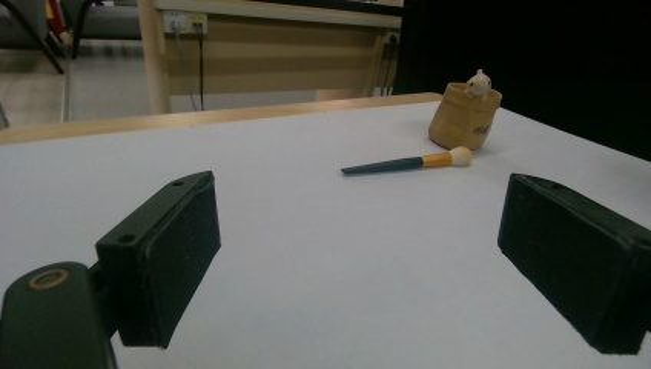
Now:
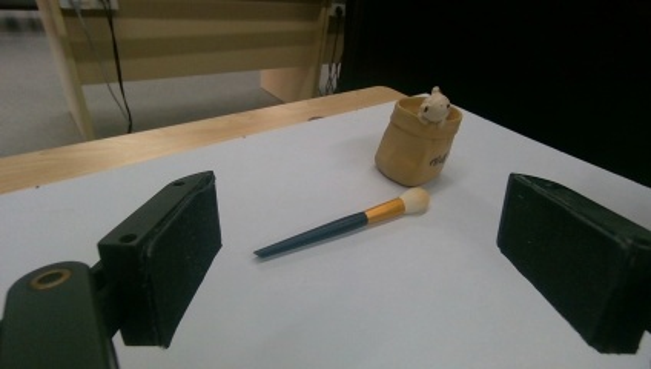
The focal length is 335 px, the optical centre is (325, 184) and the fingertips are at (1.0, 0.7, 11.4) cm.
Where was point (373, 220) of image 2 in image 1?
[427, 163]
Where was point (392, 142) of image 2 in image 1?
[443, 114]
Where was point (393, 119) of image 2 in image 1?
[445, 96]
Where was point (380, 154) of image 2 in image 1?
[432, 125]
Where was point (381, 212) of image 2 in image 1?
[434, 160]
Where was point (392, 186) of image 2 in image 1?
[442, 149]
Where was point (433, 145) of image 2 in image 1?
[477, 115]
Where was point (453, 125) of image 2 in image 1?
[494, 101]
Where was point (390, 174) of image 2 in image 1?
[441, 141]
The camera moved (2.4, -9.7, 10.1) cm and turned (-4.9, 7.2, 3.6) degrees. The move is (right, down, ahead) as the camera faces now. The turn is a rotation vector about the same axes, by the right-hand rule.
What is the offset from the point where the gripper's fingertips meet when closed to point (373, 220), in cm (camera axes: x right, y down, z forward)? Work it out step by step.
Match in image 1: (427, 163)
Lens distortion: small
Corrected for the turn = (427, 163) rotated by (4.9, -7.2, -3.6) degrees = (381, 130)
Parallax in y = 130 - 220 = -90 px
Pixels from centre = 130 - 184 = -54 px
Depth = (focal length × move down - pixels from centre × move ahead) / parallax = (335 × (-9.7) - (-54) × 10.1) / (-90) = (-3249.5 - (-545.4)) / (-90) = -2704.1 / (-90) = 30.0 cm
Right of the camera = (x - centre x) × depth / focal length = (373 - 325) × 30.0 / 335 = 4.3 cm
Down from the camera = (y - centre y) × depth / focal length = (220 - 184) × 30.0 / 335 = 3.2 cm
Offset = (right, down, depth) - fingertips = (4.3, 3.2, 30.0) - (1.0, 0.7, 11.4) = (3.3, 2.5, 18.6) cm
If I closed now, would that point be between the fingertips? no
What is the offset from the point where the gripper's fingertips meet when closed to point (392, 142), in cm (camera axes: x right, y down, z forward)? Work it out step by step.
Match in image 1: (443, 114)
Lens distortion: small
Corrected for the turn = (443, 114) rotated by (4.9, -7.2, -3.6) degrees = (394, 81)
Parallax in y = 81 - 142 = -61 px
Pixels from centre = 81 - 184 = -103 px
Depth = (focal length × move down - pixels from centre × move ahead) / parallax = (335 × (-9.7) - (-103) × 10.1) / (-61) = (-3249.5 - (-1040.3)) / (-61) = -2209.2 / (-61) = 36.2 cm
Right of the camera = (x - centre x) × depth / focal length = (392 - 325) × 36.2 / 335 = 7.2 cm
Down from the camera = (y - centre y) × depth / focal length = (142 - 184) × 36.2 / 335 = -4.5 cm
Offset = (right, down, depth) - fingertips = (7.2, -4.5, 36.2) - (1.0, 0.7, 11.4) = (6.2, -5.2, 24.8) cm
If I closed now, would that point be between the fingertips? no
